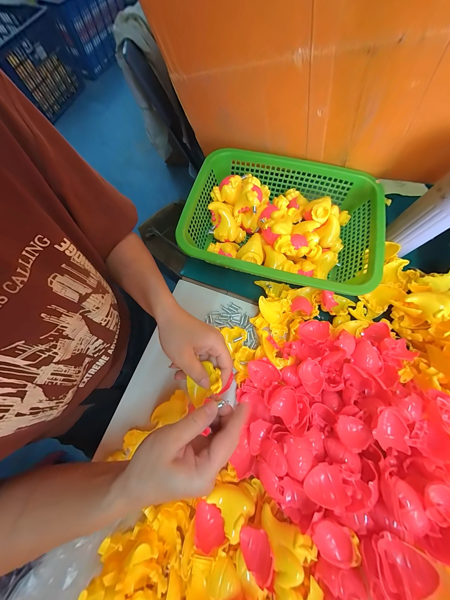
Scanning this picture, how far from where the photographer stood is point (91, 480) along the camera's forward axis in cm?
20.2

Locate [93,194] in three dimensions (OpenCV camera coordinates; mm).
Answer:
(-163, -130, 241)

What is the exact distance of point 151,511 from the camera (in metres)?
0.257

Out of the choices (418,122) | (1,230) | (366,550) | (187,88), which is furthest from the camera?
(187,88)

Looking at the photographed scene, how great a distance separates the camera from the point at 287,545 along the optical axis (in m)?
0.217

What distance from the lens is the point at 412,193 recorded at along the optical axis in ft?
1.561

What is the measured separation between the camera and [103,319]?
0.268 meters

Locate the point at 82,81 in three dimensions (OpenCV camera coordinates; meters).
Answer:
(-1.207, -1.858, 1.659)

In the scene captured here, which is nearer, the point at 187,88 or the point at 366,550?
the point at 366,550

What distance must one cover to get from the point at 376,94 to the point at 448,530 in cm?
57.5

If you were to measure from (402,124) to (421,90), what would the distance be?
0.050 metres

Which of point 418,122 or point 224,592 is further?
point 418,122

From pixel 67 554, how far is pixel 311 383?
403 mm

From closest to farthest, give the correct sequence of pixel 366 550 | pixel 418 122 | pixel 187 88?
pixel 366 550 < pixel 418 122 < pixel 187 88

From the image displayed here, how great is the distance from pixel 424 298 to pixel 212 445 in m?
0.393

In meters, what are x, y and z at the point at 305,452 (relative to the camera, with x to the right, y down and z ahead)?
(0.101, 0.191, 0.246)

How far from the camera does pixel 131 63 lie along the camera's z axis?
55.0 cm

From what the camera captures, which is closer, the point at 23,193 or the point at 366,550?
the point at 23,193

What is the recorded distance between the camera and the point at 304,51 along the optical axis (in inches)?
10.76

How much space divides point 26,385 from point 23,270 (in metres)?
0.124

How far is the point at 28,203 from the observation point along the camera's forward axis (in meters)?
0.171

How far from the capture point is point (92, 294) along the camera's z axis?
9.55 inches

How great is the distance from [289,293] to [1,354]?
396 millimetres
